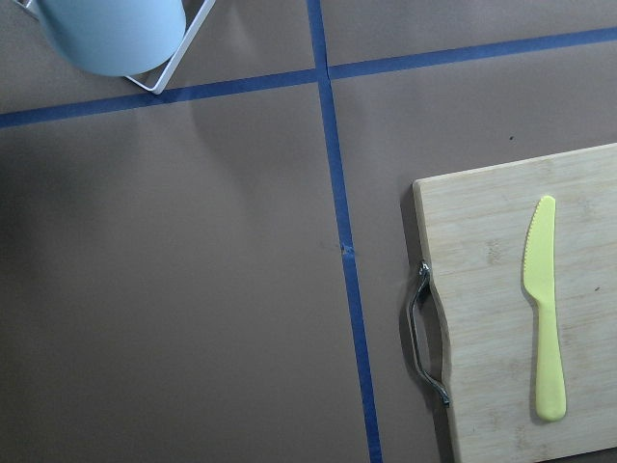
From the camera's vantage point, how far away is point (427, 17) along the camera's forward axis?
0.335 meters

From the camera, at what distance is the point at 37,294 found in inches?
13.36

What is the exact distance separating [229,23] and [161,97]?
0.245 feet

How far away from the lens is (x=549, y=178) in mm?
334

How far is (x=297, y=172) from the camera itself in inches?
13.47

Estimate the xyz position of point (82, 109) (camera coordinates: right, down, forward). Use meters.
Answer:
(-0.167, -0.092, 0.331)

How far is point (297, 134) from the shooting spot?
0.340 m

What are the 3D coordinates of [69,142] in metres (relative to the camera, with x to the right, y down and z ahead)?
(-0.177, -0.068, 0.332)

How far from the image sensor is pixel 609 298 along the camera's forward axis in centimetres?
34.4

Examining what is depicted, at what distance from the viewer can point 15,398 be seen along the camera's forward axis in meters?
0.345

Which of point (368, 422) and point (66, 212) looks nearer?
point (66, 212)

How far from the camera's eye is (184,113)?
33.5 cm

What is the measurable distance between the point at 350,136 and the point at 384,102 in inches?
1.41

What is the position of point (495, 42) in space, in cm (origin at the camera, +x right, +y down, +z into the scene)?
(14.1, -14.4, 33.9)

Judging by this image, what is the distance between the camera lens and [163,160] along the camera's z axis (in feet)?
1.105

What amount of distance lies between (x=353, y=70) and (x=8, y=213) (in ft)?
0.919

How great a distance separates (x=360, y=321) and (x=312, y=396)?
7.1 cm

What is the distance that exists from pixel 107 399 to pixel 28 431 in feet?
0.219

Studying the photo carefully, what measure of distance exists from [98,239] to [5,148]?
95 millimetres

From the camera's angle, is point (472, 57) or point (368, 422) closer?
point (472, 57)
